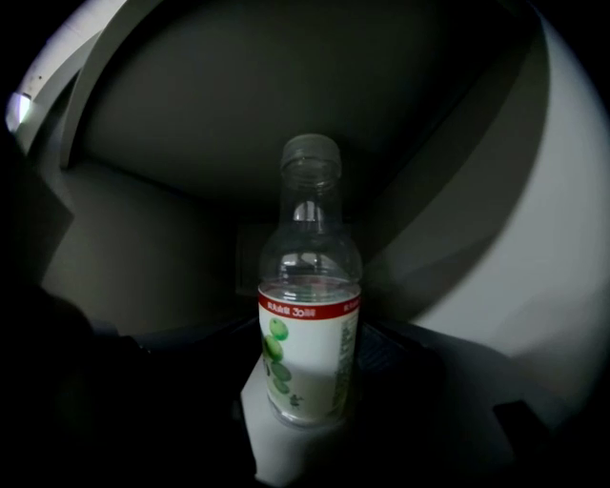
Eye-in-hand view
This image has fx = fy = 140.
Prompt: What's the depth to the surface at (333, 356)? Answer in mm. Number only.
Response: 61

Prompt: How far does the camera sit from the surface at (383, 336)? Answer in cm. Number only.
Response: 5.6

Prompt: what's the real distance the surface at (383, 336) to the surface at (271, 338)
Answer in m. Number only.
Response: 0.055

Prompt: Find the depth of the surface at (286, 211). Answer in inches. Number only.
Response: 3.3

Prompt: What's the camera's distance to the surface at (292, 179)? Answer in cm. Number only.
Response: 8.4

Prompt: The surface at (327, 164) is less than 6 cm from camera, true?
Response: no

